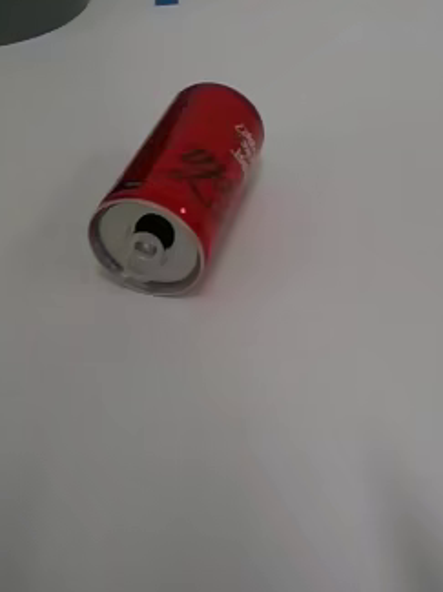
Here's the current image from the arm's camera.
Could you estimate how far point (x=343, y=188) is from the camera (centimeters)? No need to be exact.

Its depth is about 37 centimeters.

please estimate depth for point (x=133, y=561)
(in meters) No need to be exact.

It's roughly 0.24 meters from the lens.

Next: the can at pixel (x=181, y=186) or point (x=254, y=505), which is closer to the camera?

It's point (x=254, y=505).

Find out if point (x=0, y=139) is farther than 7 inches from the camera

yes

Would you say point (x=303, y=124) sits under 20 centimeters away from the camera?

no

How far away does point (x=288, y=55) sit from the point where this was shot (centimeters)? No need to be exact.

I'd estimate 48 centimeters.

